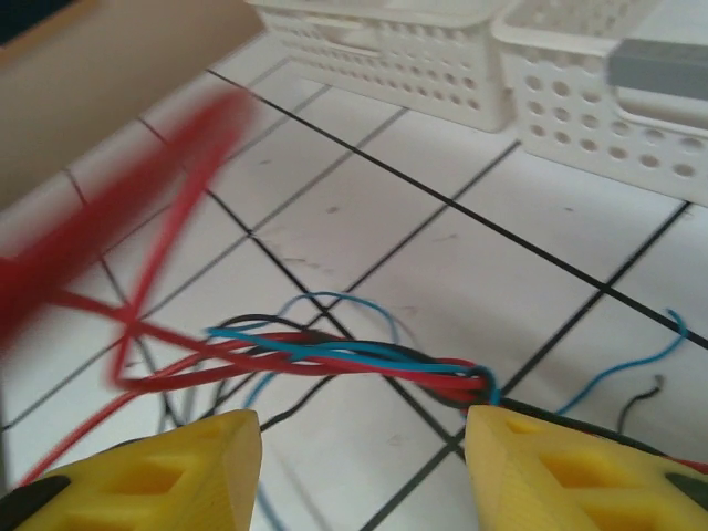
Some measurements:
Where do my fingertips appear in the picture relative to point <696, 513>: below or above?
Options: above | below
above
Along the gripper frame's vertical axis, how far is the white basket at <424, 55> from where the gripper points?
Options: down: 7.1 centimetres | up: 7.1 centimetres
up: 7.1 centimetres
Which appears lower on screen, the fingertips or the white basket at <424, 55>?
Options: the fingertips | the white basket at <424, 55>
the fingertips
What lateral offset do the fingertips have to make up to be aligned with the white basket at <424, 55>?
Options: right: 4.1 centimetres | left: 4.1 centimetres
right: 4.1 centimetres
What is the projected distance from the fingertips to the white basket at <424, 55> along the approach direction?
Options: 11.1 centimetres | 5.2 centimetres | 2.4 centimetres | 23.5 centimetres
23.5 centimetres
